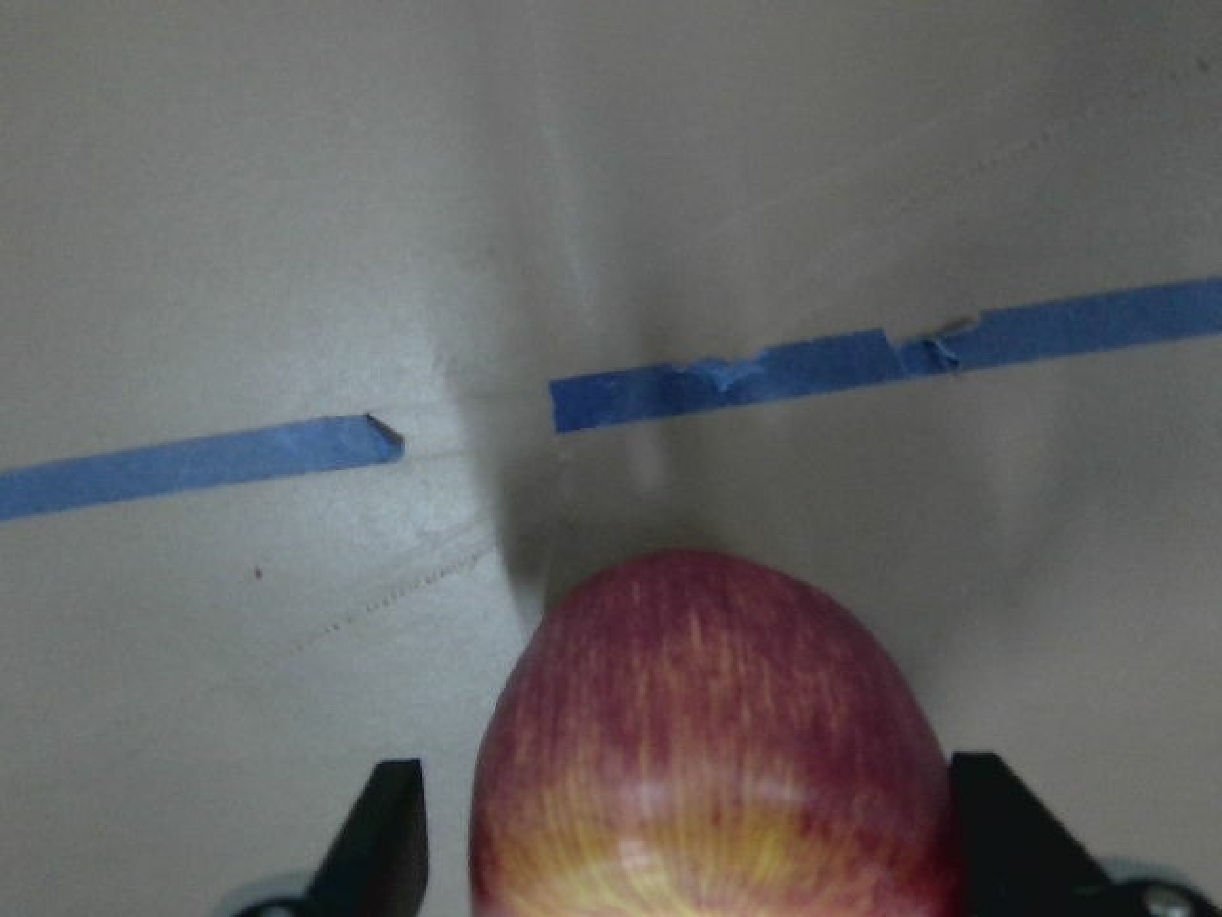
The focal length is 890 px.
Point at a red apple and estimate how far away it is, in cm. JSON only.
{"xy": [707, 749], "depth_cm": 12.4}
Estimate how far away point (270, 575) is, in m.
0.18
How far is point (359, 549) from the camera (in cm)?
17.2
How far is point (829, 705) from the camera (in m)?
0.13
